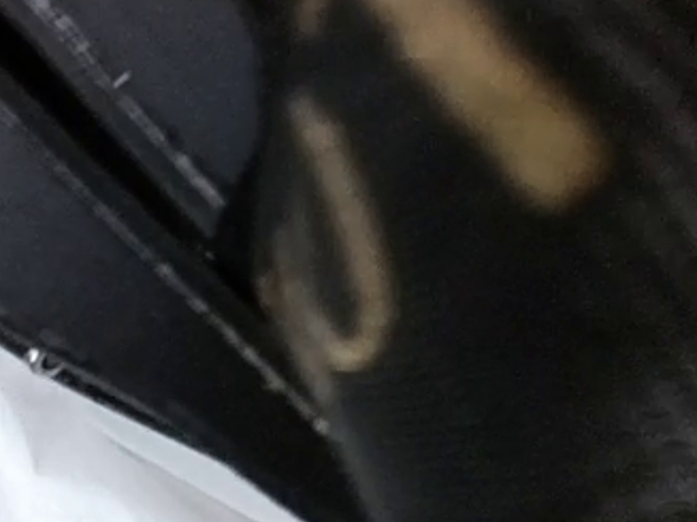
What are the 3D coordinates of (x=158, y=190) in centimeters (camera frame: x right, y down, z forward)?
(-1.5, -0.6, 5.5)

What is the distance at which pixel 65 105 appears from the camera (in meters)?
0.057

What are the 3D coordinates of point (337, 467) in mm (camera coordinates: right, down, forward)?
(-1, 15, 51)

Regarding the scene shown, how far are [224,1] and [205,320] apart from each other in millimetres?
27

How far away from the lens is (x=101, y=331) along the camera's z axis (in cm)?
5.1

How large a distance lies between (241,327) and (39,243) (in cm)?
1.7

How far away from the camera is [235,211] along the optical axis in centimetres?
5.4

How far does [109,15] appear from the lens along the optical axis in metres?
0.056

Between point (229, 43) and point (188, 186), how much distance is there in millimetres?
13

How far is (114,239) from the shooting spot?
52 millimetres

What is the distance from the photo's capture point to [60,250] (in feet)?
0.168

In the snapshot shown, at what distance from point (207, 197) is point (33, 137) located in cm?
1.5

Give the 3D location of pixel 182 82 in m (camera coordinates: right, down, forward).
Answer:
(-0.013, -0.014, 0.056)

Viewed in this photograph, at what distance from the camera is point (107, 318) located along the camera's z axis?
51 mm

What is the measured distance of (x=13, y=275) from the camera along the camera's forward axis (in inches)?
1.98

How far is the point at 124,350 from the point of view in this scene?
0.051 metres

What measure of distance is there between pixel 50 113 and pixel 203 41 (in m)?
0.015
